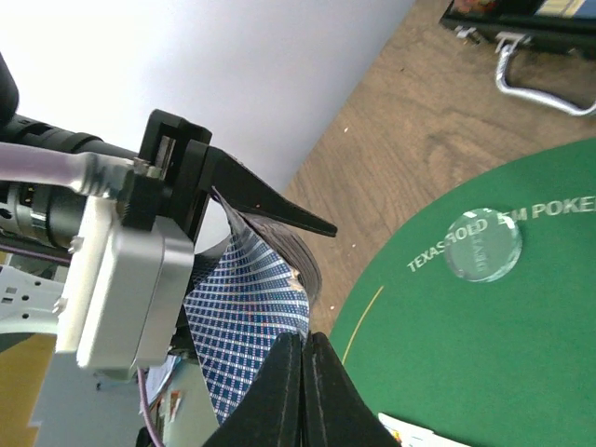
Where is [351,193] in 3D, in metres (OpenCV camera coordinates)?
(0.073, -0.040, 0.476)

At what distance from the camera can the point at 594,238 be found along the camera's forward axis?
0.231 metres

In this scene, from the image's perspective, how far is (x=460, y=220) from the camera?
0.313 metres

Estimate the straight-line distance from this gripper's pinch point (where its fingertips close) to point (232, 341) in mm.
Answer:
47

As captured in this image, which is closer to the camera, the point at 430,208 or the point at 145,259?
the point at 145,259

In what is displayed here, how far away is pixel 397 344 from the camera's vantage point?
0.338 m

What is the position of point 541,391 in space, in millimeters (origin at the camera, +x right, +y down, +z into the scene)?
(157, 108, 230)

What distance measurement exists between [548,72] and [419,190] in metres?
0.145

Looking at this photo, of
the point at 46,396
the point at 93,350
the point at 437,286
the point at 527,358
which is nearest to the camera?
the point at 93,350

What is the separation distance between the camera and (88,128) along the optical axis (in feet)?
1.944

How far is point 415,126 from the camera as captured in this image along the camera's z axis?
0.411 meters

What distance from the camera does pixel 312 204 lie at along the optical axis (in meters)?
0.553

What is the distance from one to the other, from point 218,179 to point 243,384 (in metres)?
0.085

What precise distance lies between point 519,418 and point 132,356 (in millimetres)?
251

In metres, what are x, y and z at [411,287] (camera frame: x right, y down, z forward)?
(0.109, 0.061, 0.345)

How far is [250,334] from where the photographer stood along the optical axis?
0.422 feet

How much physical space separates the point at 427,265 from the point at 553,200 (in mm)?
114

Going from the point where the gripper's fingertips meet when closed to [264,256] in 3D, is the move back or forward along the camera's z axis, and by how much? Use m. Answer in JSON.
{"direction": "forward", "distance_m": 0.031}

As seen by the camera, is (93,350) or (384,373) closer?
(93,350)

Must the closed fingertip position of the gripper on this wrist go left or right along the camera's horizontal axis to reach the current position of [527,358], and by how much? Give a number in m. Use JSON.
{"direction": "right", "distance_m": 0.155}

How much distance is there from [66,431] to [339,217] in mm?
2949

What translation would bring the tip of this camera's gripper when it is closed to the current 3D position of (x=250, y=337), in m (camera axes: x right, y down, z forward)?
(-0.018, 0.006, 0.033)

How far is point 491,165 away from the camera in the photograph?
31.4 cm

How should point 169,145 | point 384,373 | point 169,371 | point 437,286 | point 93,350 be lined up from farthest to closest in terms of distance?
point 169,371
point 384,373
point 437,286
point 169,145
point 93,350

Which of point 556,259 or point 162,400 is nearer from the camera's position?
point 556,259

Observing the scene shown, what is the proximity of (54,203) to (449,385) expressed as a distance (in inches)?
11.50

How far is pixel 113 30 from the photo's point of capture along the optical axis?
50.7 centimetres
